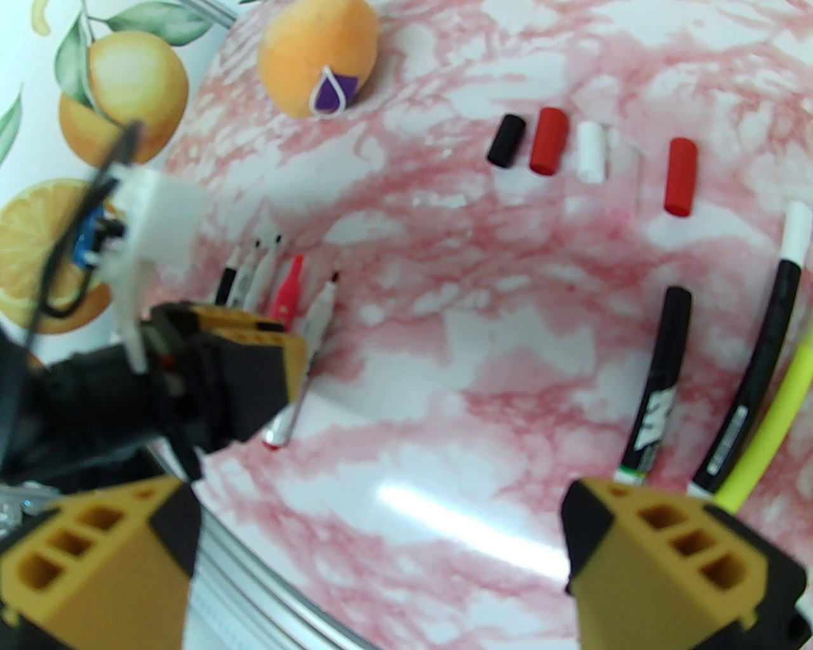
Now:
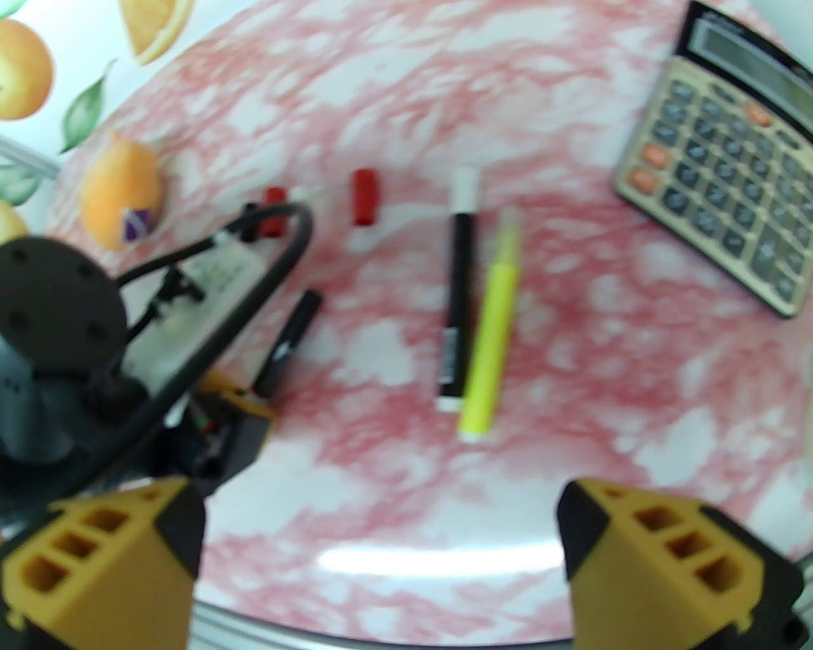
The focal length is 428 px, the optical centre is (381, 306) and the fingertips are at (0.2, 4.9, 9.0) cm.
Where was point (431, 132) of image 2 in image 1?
[762, 134]
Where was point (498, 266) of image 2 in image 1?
[804, 347]
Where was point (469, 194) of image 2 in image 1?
[802, 240]
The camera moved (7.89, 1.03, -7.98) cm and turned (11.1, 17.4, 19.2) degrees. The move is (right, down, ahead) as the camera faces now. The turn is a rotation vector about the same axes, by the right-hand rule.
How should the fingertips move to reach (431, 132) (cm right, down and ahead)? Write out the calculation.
Same point in image 1: (762, 134)
Lens distortion: too large to triangulate
Depth ≈ 27.8 cm
Right of the camera ≈ 3.5 cm
Down from the camera ≈ -12.1 cm
Offset = (right, down, depth) - fingertips = (3.5, -12.1, 27.8) - (0.2, 4.9, 9.0) = (3.3, -17.0, 18.8) cm
Between the fingers? no
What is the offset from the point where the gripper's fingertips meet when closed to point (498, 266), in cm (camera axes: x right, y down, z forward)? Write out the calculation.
Same point in image 1: (804, 347)
Lens distortion: too large to triangulate
Depth ≈ 22.6 cm
Right of the camera ≈ 6.4 cm
Down from the camera ≈ -2.2 cm
Offset = (right, down, depth) - fingertips = (6.4, -2.2, 22.6) - (0.2, 4.9, 9.0) = (6.2, -7.1, 13.6) cm
Between the fingers? no
